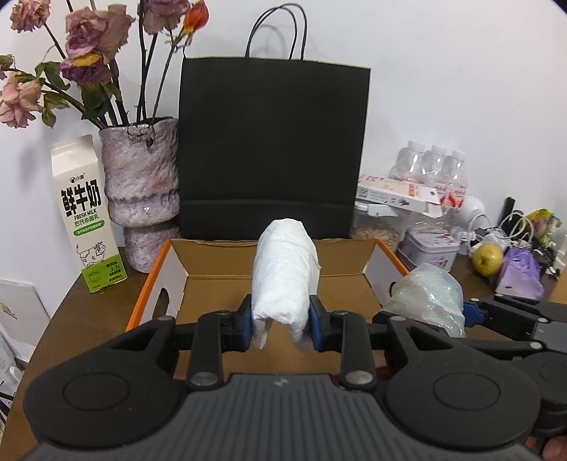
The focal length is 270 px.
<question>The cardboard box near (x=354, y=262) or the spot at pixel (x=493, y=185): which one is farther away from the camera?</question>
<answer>spot at pixel (x=493, y=185)</answer>
